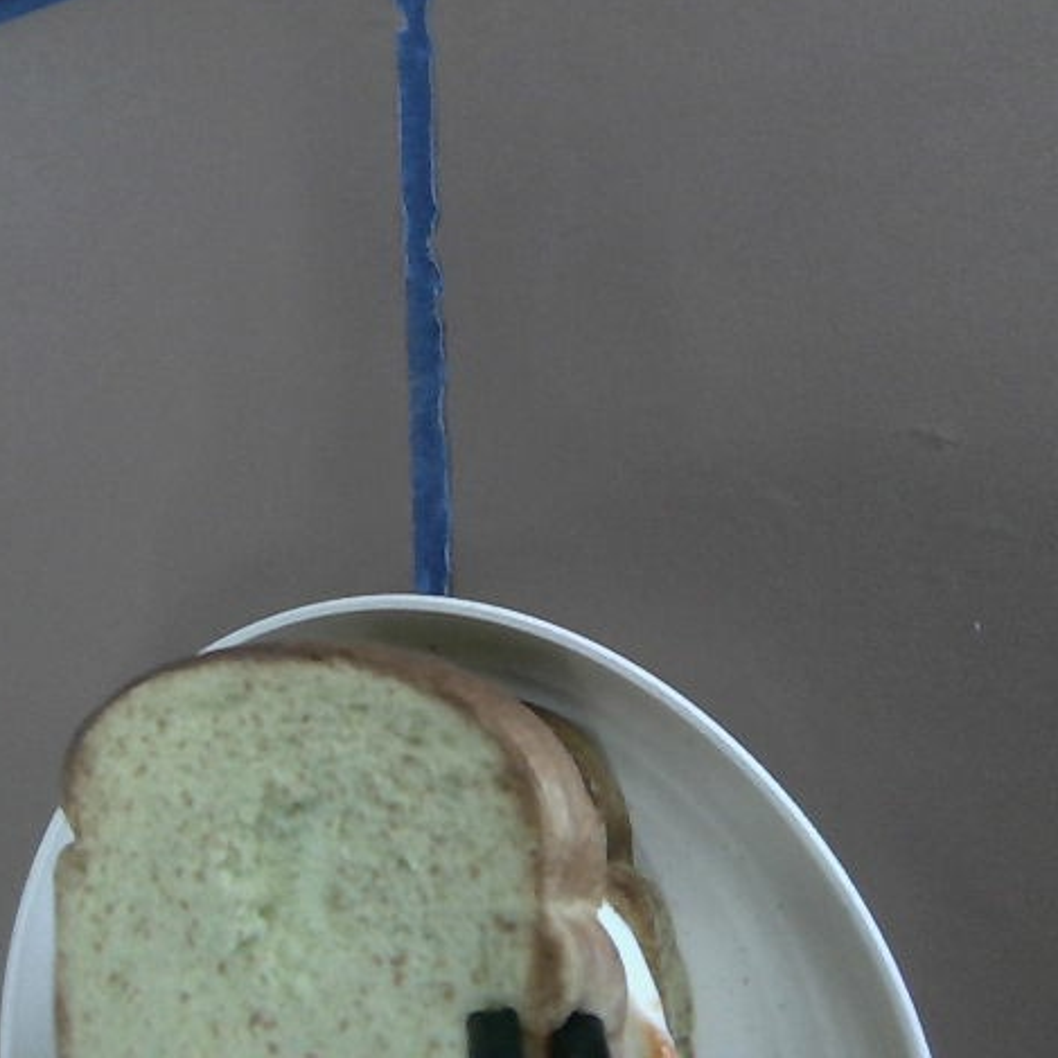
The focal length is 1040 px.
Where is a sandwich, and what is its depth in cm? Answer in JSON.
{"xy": [341, 849], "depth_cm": 15.3}
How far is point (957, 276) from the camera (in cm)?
20.8
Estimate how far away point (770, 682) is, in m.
0.21
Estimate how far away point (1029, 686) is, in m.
0.20
